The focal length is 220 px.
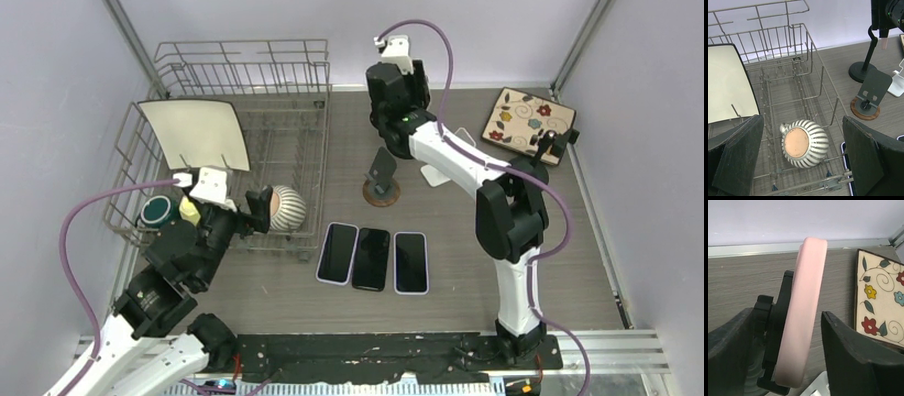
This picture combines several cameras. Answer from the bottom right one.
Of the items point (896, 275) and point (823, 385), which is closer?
point (823, 385)

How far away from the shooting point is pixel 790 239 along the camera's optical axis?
495 millimetres

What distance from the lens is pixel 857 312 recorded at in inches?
16.94

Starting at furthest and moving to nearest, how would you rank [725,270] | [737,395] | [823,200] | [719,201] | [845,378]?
[823,200]
[725,270]
[719,201]
[737,395]
[845,378]

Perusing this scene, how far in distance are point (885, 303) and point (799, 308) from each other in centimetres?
42.1

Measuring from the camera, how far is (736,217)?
0.384 metres

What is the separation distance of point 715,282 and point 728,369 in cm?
31.2

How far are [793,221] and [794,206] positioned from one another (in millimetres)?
44

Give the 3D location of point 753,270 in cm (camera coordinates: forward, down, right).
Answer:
(40.4, -5.0, -9.8)

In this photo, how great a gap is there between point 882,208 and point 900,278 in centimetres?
16.4

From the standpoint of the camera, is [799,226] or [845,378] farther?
[799,226]

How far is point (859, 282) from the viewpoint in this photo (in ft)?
1.531

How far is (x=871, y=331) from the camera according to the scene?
42.7 cm

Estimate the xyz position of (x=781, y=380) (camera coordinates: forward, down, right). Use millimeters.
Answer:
(98, 36, -11)

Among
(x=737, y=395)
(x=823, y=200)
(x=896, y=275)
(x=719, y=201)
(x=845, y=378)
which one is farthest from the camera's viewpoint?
(x=896, y=275)

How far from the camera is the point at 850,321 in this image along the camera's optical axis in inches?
17.28

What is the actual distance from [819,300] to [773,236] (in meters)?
0.169

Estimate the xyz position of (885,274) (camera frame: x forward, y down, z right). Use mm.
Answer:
(515, -54, 178)

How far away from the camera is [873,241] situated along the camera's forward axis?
59.4 centimetres

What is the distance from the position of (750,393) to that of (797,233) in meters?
0.331

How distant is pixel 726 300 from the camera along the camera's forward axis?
362 millimetres

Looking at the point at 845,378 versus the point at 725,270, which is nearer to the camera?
the point at 845,378

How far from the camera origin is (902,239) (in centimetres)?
60.7
